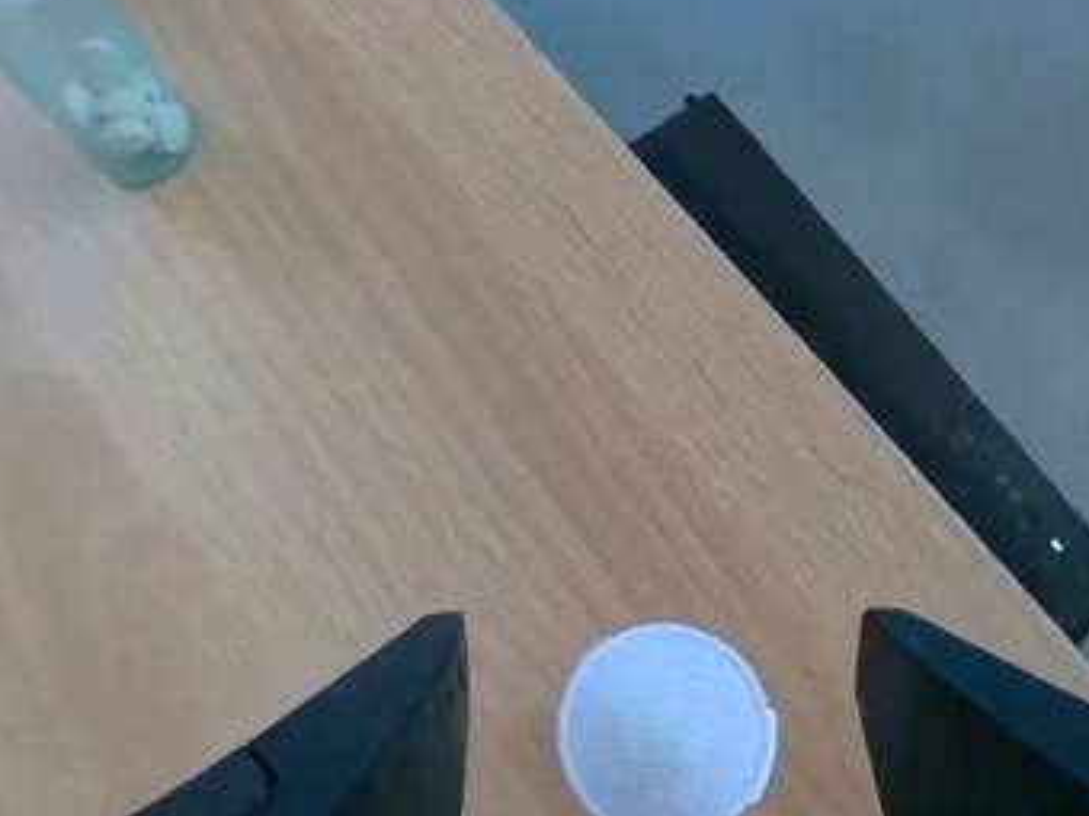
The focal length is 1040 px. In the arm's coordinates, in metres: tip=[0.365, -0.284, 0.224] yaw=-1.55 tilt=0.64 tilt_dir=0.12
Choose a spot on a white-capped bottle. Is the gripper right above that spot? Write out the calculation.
White-capped bottle: at (664, 740)
Going straight down, the gripper lands at: (679, 670)
Gap right in the picture ≈ -0.002 m
Gap up in the picture ≈ -0.009 m
Picture right, in the arm's axes = (cos(yaw), sin(yaw)) = (cos(-1.55), sin(-1.55)) = (0.021, -1.000)
Picture up, in the arm's axes = (-sin(yaw), cos(yaw)) = (1.000, 0.021)
Move = gap right * picture right + gap up * picture up = -0.002 * (0.021, -1.000) + (-0.009) * (1.000, 0.021) = (-0.009, 0.002) m
Goal = tip + move = (0.365, -0.284) + (-0.009, 0.002) = (0.356, -0.282) m
Distance to move = sqrt((-0.009)^2 + 0.002^2) = 0.009 m
Lined up (within 0.02 m)? 0.009 < 0.02, so yes
